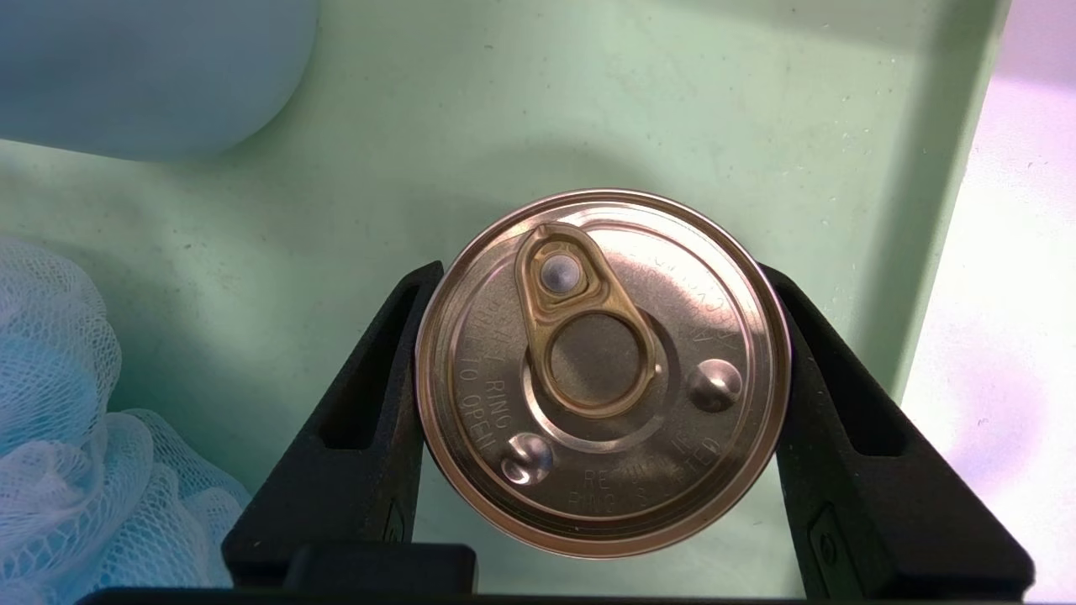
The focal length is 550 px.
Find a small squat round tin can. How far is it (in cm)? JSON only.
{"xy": [603, 351], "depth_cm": 9.2}
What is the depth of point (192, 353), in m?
0.133
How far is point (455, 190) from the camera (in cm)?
12.9
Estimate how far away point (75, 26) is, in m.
0.069
